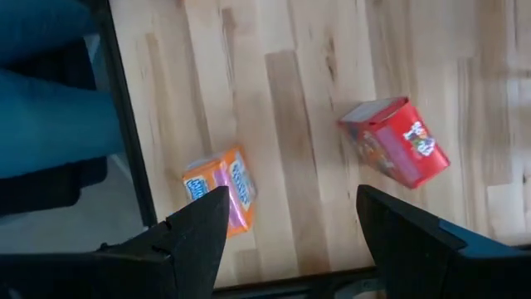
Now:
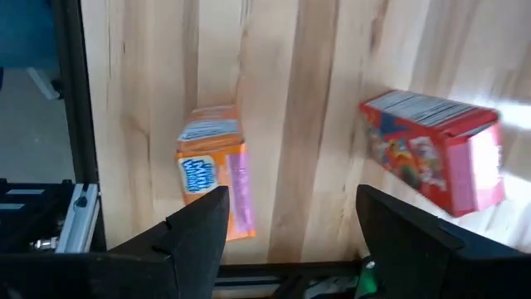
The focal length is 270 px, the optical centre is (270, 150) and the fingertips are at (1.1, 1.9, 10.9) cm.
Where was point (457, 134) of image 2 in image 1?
[379, 121]
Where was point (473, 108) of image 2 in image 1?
[395, 98]
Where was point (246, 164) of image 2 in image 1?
[226, 176]
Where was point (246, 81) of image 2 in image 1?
[243, 127]
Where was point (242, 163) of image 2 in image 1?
[223, 175]
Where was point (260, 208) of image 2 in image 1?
[279, 225]
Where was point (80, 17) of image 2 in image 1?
[131, 112]
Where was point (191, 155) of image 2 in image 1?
[190, 177]
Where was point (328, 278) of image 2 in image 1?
[355, 282]
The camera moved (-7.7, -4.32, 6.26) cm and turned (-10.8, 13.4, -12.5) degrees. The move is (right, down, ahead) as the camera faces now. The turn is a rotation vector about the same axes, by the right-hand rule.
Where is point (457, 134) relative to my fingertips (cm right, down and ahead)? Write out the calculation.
Same point in image 1: (379, 121)
Lens distortion: small
Without the rotation = (379, 121) rotated by (10.8, -13.4, 12.5) degrees = (322, 89)
Shift in x = 322 - 457 = -135 px
Pixels from centre = 322 - 270 = 52 px
Depth = (focal length * move right - pixels from centre * move ahead) / shift = (270 * (-7.7) - 52 * 6.26) / (-135) = (-2079 - 325.52) / (-135) = -2404.52 / (-135) = 17.8 cm
Right of the camera = (x - centre x) * depth / focal length = (457 - 270) * 17.8 / 270 = 12.3 cm
Down from the camera = (y - centre y) * depth / focal length = (134 - 150) * 17.8 / 270 = -1.1 cm
Offset = (right, down, depth) - fingertips = (12.3, -1.1, 17.8) - (1.1, 1.9, 10.9) = (11.2, -3.0, 6.9) cm
Would closing now pinch that exact spot? no
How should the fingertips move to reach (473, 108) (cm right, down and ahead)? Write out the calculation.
Same point in image 1: (395, 98)
Lens distortion: small
Without the rotation = (395, 98) rotated by (10.8, -13.4, 12.5) degrees = (342, 71)
Shift in x = 342 - 473 = -131 px
Pixels from centre = 342 - 270 = 72 px
Depth = (focal length * move right - pixels from centre * move ahead) / shift = (270 * (-7.7) - 72 * 6.26) / (-131) = (-2079 - 450.72) / (-131) = -2529.72 / (-131) = 19.3 cm
Right of the camera ~ 14.7 cm
Down from the camera ~ -3.0 cm
Offset = (right, down, depth) - fingertips = (14.7, -3.0, 19.3) - (1.1, 1.9, 10.9) = (13.6, -4.9, 8.4) cm
Would closing now pinch that exact spot? no
